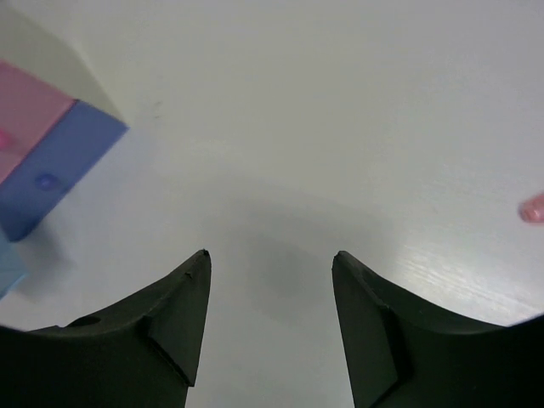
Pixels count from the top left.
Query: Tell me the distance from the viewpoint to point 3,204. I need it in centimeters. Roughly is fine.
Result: roughly 38 cm
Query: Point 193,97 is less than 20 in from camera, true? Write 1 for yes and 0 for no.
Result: 1
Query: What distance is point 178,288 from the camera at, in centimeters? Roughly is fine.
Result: roughly 10 cm
